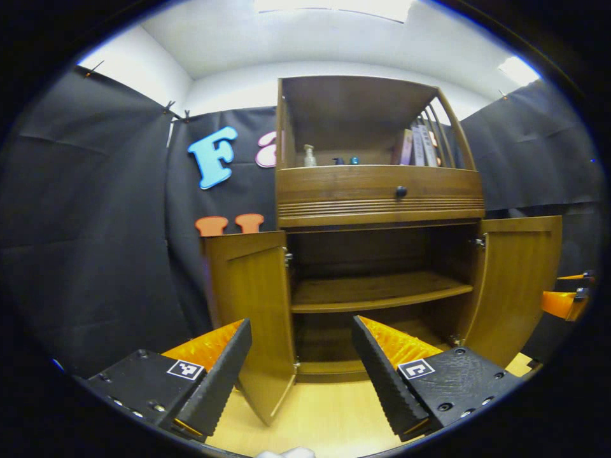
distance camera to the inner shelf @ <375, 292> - 50.1cm.
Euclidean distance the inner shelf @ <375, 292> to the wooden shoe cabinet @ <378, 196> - 29.0cm.
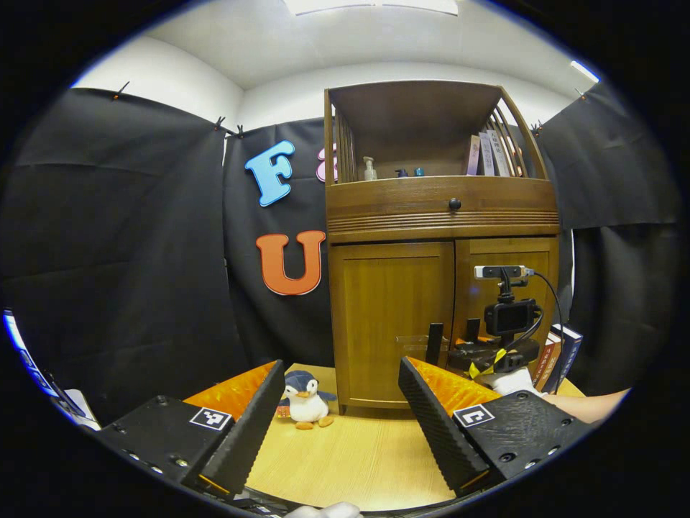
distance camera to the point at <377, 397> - 48.9cm.
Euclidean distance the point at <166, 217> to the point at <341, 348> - 80.2cm.
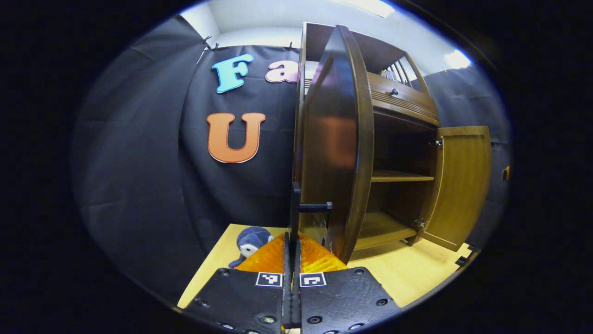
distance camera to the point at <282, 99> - 71.4cm.
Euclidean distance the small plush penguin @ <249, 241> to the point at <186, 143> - 70.3cm.
